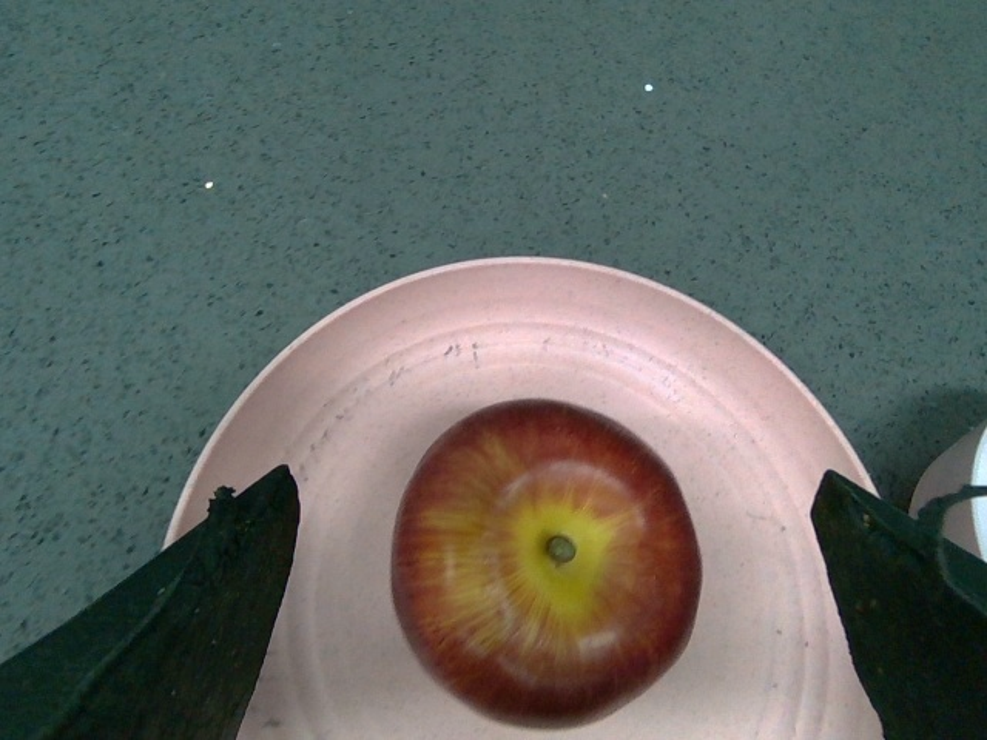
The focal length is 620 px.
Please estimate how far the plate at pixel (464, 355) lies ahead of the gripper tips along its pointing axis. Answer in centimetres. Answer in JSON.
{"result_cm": 11.8}

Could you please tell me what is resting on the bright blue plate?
The plate is actually pink rather than blue, and an apple is resting on it.

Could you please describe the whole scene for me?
A red and yellow apple sits on a round pink plate, seen from above on a speckled grey-green surface. The dark tips of a gripper reach in from the left and right. Part of a pale, rounded object shows at the right edge.

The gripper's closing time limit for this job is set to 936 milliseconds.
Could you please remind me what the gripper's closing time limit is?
The gripper's closing time limit is 936 milliseconds.

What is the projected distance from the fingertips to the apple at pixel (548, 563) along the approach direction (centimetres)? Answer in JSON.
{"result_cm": 1.6}

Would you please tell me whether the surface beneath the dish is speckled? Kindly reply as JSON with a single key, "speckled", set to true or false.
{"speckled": true}

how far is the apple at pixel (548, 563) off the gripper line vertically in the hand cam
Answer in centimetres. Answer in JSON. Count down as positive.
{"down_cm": 3.4}

